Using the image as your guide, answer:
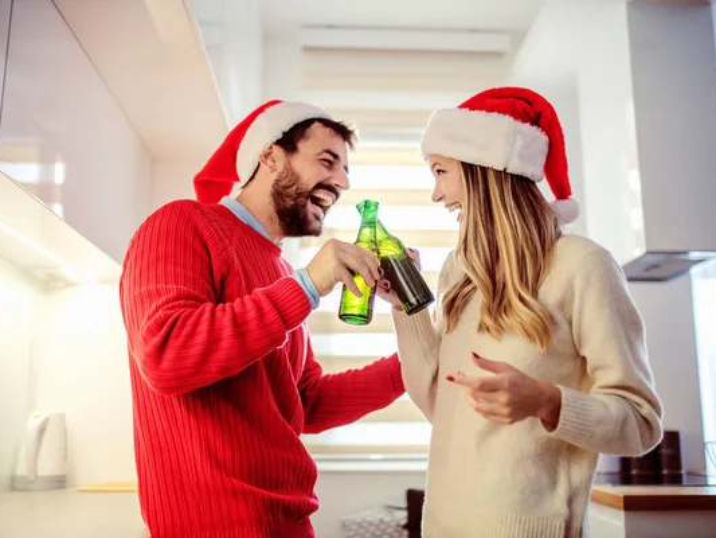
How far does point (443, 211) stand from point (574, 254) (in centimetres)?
194

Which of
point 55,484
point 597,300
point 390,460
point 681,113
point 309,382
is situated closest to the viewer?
point 597,300

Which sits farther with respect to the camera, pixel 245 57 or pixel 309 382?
pixel 245 57

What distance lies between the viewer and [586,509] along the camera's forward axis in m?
1.08

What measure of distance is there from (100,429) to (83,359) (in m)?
0.21

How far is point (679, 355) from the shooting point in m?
2.66

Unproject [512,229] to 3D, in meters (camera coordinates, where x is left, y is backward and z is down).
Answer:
(-0.25, -1.20, -0.06)

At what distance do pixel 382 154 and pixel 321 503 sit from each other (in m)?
1.39

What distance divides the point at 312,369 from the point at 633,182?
4.38 ft

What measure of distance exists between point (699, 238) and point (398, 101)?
1.35m

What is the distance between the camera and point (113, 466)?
217 centimetres

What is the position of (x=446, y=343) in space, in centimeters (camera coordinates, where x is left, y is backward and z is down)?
(-15, -125, 12)

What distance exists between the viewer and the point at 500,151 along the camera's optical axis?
4.10ft

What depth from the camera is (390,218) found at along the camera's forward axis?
303 cm

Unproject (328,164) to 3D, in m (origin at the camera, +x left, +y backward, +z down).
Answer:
(0.06, -1.53, -0.21)

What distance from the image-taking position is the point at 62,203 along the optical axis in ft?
4.81

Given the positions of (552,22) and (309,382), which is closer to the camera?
(309,382)

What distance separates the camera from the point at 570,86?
3.05 m

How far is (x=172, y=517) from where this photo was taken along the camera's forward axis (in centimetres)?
111

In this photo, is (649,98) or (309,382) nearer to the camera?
(309,382)

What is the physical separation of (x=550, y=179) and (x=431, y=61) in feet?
6.28

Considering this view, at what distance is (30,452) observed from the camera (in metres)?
1.92

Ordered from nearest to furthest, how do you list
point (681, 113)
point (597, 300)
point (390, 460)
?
point (597, 300) → point (681, 113) → point (390, 460)
